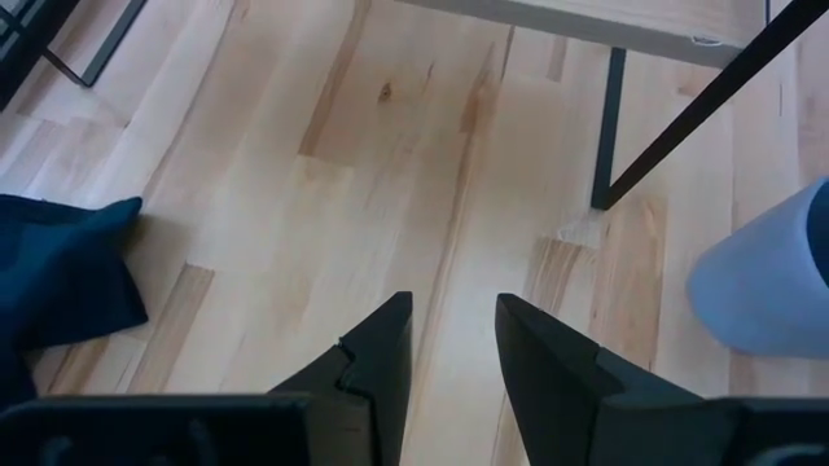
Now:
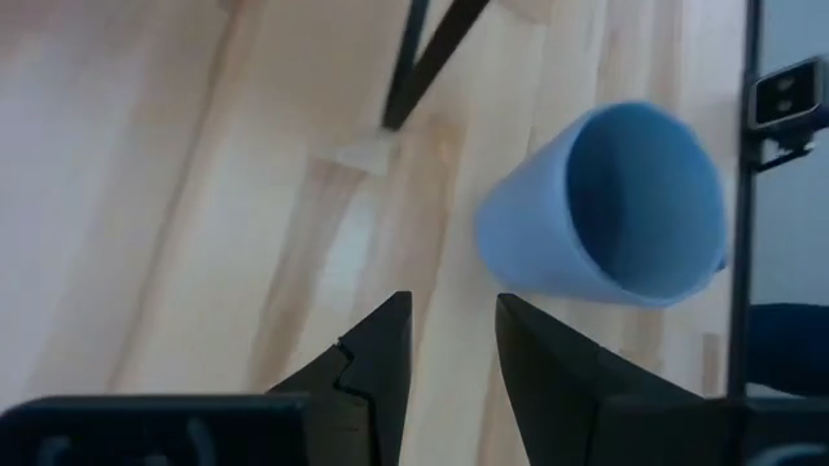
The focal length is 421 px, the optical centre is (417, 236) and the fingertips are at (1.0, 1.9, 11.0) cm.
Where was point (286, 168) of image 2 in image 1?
[518, 246]
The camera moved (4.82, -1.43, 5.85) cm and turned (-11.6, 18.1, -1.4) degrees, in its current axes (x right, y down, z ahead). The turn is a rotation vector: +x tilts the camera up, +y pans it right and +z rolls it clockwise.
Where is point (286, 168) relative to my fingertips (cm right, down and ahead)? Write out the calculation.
In image 1: (518, 246)
Lens distortion: small
With the camera's turn undone = (518, 246) rotated by (11.6, -18.1, 1.4) degrees = (384, 161)
Shift in x = 384 - 286 = 98 px
Pixels from centre = 384 - 417 = -33 px
Depth = (focal length * move right - pixels from centre * move ahead) / shift = (421 * 4.82 - (-33) * 5.85) / 98 = (2029.22 - (-193.05)) / 98 = 2222.27 / 98 = 22.7 cm
Right of the camera = (x - centre x) * depth / focal length = (286 - 417) * 22.7 / 421 = -7.1 cm
Down from the camera = (y - centre y) * depth / focal length = (168 - 236) * 22.7 / 421 = -3.7 cm
From the fingertips = (right, down, depth) - fingertips = (-7.1, -3.7, 22.7) - (1.0, 1.9, 11.0) = (-8.1, -5.6, 11.7) cm
Between the fingers? no
